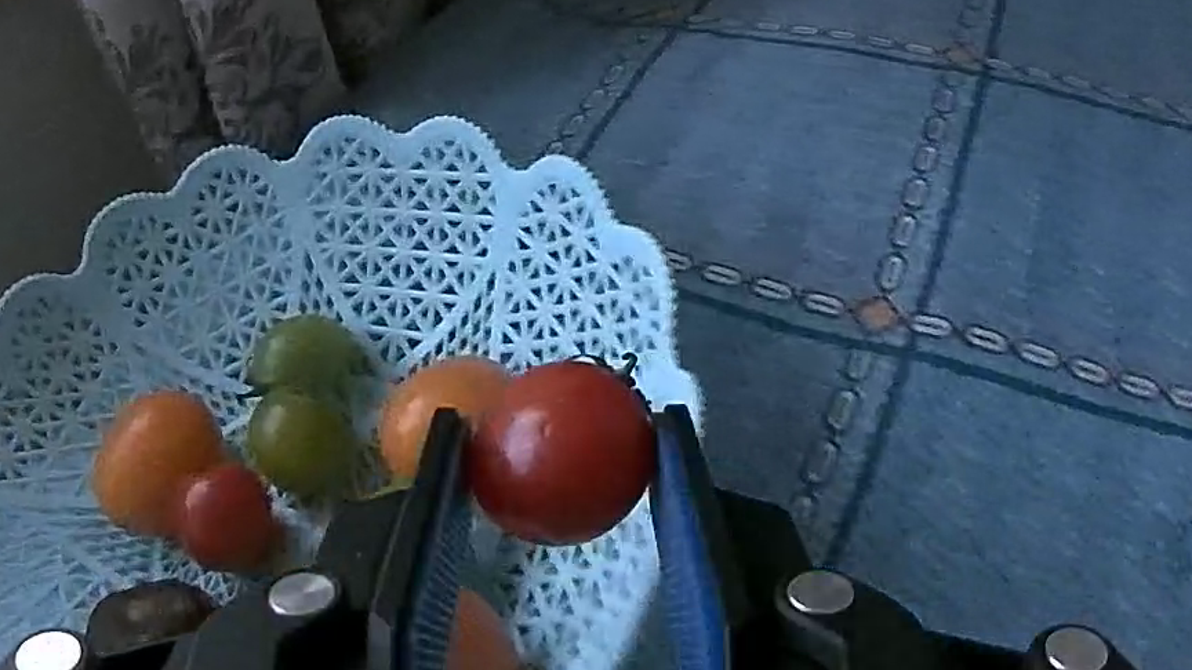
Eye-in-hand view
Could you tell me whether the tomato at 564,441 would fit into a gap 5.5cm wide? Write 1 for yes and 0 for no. 1
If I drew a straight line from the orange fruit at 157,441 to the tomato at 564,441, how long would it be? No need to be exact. Roughly 15cm
